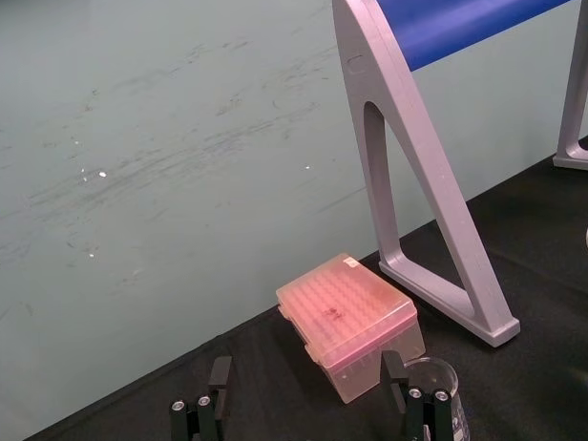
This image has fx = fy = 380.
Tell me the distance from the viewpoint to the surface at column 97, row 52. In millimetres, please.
That's 563 millimetres.
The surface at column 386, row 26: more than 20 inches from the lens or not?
No
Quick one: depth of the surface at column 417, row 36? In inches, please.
Its depth is about 10.7 inches.
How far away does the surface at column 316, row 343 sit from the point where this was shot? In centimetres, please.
About 27.3 centimetres.
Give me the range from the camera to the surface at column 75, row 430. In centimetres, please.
Roughly 39.3 centimetres from the viewpoint.
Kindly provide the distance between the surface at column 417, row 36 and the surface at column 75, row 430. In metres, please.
Roughly 0.491 metres.
